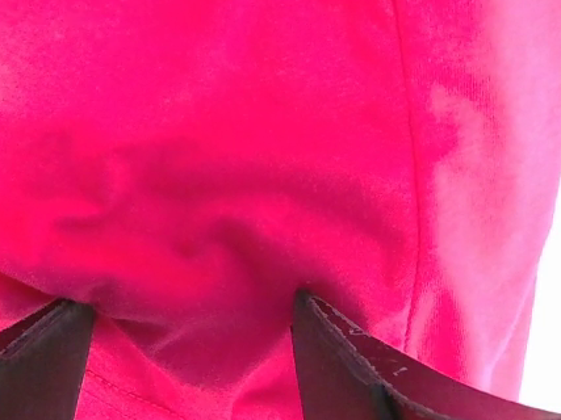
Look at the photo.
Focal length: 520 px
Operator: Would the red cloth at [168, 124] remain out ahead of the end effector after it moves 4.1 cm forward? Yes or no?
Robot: no
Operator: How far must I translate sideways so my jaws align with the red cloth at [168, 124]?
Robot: 0.4 cm to the left to line up with the red cloth at [168, 124].
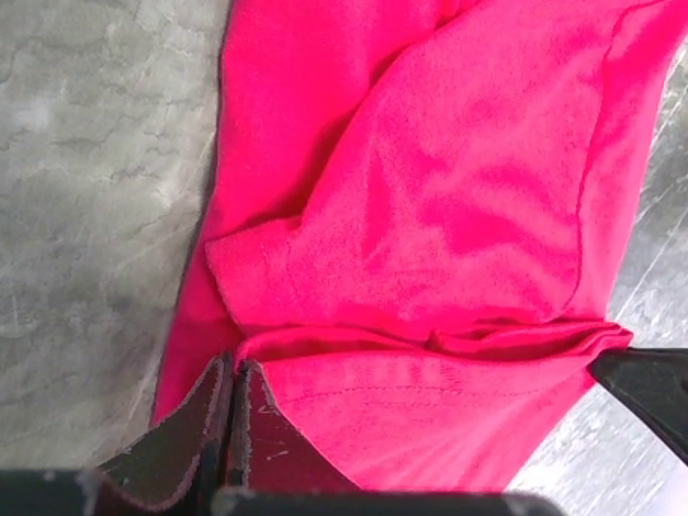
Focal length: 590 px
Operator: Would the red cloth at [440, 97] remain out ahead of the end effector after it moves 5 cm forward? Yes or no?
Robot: yes
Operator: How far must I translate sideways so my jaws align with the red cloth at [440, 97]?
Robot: 5.9 cm to the right to line up with the red cloth at [440, 97].
